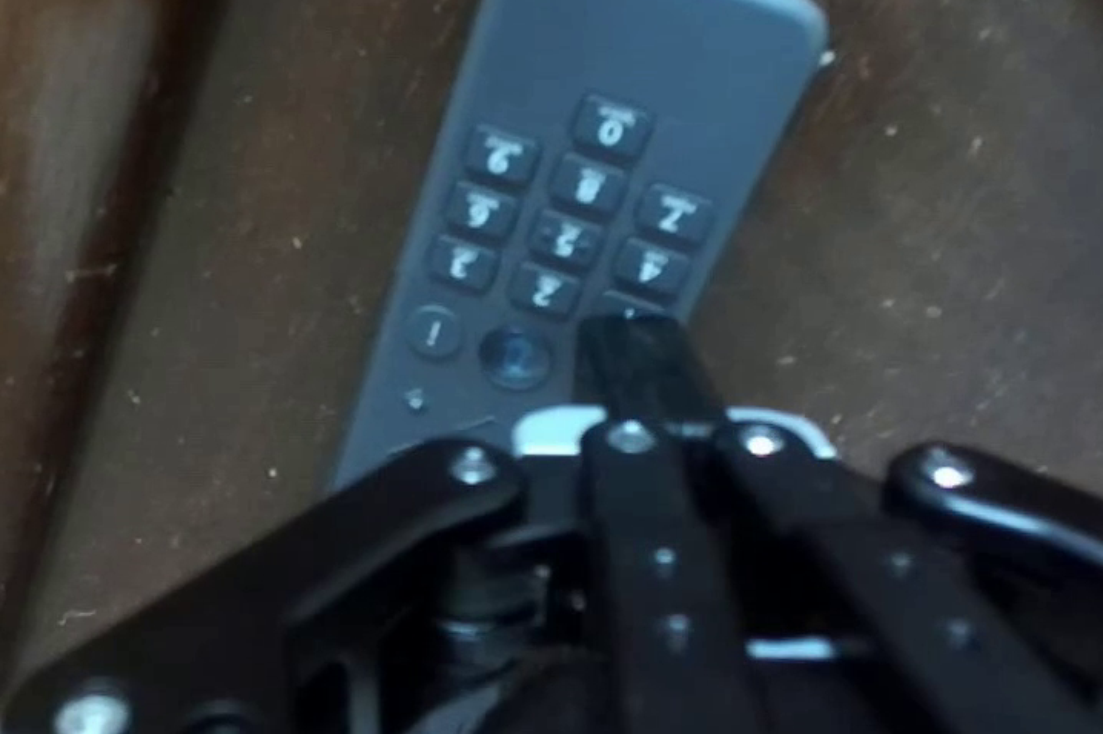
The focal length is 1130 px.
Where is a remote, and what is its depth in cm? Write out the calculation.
Pixel: (639, 63)
Opposite edges: (423, 191), (705, 281)
Size in the image = sqrt((705 - 423)^2 + (281 - 191)^2) = 296 px
Physical size ≈ 4.4 cm
Depth = focal length * physical size / size in the image = 1130 * 4.4 / 296 = 16.8 cm
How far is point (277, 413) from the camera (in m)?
0.220
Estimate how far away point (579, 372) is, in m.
0.159
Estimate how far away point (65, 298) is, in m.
0.197
